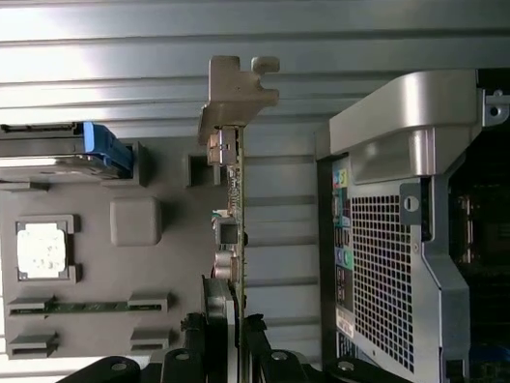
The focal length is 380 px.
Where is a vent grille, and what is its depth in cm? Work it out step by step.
Location: (382, 242)
Endpoints: (380, 197), (385, 352)
Size in the image = √((385 - 380)² + (352 - 197)²) = 155 px
Actual size ≈ 11.0 cm
Depth = focal length × actual size / size in the image = 380 × 11.0 / 155 = 27.0 cm
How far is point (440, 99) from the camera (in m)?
0.202
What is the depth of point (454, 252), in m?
0.355
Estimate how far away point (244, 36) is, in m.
0.368
